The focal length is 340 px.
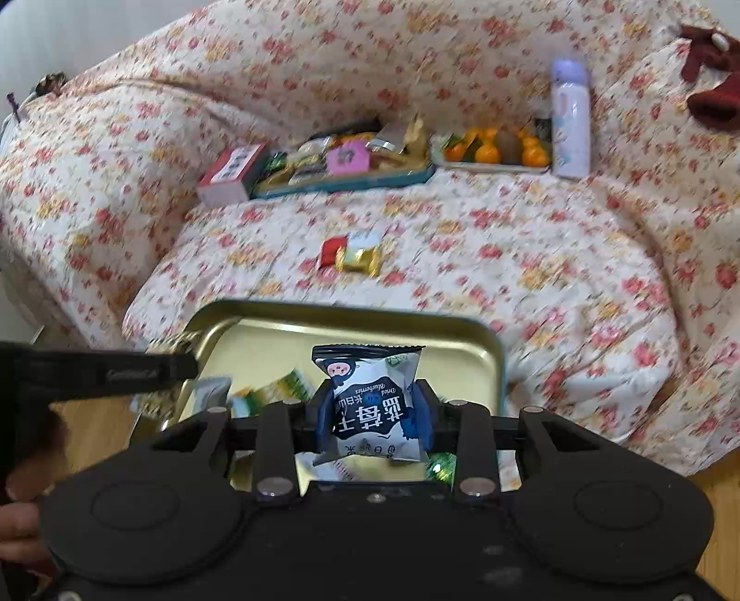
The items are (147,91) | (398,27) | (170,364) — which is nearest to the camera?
(170,364)

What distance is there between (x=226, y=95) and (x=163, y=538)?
728 millimetres

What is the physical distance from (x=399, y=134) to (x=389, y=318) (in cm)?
38.9

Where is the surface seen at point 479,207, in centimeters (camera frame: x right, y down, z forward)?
(13.3, -12.7, 43.3)

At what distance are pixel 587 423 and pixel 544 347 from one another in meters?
0.090

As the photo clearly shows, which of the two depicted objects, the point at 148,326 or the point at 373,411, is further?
the point at 148,326

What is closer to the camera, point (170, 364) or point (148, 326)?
point (170, 364)

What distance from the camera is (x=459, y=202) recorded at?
1.462ft

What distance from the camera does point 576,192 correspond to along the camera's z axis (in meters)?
0.424

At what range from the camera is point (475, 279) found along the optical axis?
34.2cm

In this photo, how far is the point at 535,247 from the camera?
1.180 ft

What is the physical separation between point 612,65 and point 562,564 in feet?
2.065

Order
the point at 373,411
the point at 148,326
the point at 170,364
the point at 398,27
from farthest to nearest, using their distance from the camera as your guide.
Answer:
1. the point at 398,27
2. the point at 148,326
3. the point at 170,364
4. the point at 373,411

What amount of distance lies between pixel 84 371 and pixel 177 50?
0.698 m

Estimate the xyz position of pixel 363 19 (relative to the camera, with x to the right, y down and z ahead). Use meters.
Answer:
(-0.024, -0.456, 0.418)

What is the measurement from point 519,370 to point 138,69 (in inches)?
33.49

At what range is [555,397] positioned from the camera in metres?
0.250

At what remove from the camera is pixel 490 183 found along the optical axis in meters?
0.451

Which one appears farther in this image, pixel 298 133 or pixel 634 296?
pixel 298 133

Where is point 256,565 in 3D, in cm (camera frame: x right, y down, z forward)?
(-1.8, 3.8, 3.7)

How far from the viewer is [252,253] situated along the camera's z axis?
0.446 m

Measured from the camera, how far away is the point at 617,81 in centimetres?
36.2

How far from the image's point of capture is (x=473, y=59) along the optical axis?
446 mm
